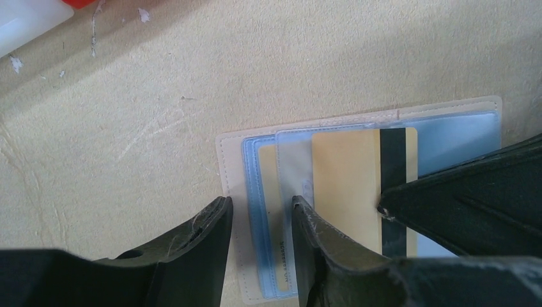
L/R of the gold card seen at column 346, row 185 w.r.t. gripper ... Right.
the gold card seen at column 346, row 185 depth along approach from the jaw tips ... 0.4 inches.
